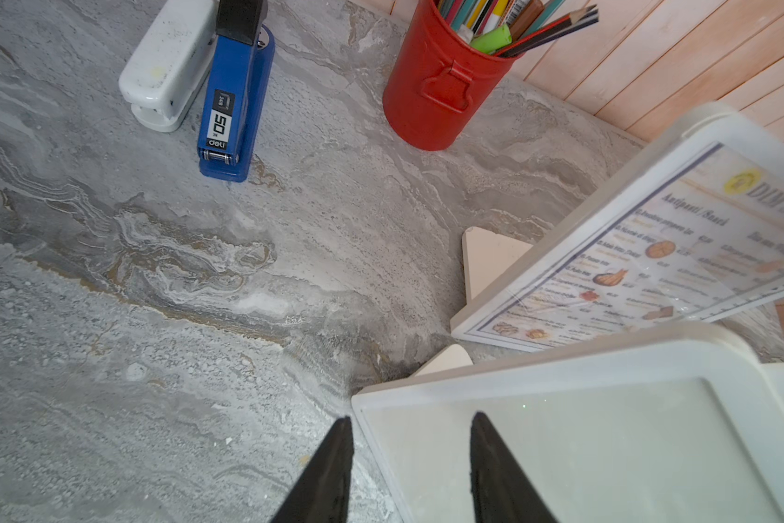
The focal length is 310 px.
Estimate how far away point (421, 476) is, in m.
0.19
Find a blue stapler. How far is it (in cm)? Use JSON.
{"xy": [243, 52], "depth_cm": 22.8}
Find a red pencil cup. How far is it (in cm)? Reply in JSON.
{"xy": [445, 77], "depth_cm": 24.6}
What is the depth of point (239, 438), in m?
0.21
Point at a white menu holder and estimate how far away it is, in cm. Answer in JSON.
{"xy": [653, 426], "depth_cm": 9.4}
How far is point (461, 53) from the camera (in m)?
0.23
